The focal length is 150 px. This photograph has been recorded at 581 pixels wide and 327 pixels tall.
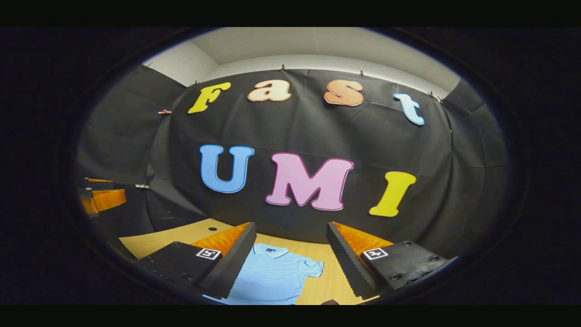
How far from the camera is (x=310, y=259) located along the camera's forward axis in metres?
0.59

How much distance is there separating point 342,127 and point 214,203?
0.85 m

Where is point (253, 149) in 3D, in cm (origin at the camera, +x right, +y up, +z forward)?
(-19.2, 10.2, 72.4)

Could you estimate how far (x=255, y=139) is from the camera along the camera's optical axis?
28.63 inches

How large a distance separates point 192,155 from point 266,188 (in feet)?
1.60

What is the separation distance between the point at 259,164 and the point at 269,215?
31.2 centimetres

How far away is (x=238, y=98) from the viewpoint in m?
0.73

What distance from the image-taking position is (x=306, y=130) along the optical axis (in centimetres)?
69.9

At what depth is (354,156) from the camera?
0.66 meters

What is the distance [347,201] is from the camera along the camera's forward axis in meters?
0.66

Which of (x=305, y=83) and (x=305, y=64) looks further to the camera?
(x=305, y=64)

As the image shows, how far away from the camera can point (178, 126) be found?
2.318 feet

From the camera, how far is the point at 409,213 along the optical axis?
0.61m

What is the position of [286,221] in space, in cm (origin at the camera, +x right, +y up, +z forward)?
(-2.6, -32.4, 71.4)

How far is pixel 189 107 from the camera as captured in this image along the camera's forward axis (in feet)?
2.39

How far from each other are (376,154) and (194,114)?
1.09 metres

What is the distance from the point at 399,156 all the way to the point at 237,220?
1000mm

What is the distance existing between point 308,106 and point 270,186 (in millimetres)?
520

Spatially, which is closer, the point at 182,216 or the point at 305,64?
the point at 182,216

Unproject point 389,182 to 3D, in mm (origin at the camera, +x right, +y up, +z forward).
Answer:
(517, -93, 629)

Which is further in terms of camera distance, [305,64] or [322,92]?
[305,64]
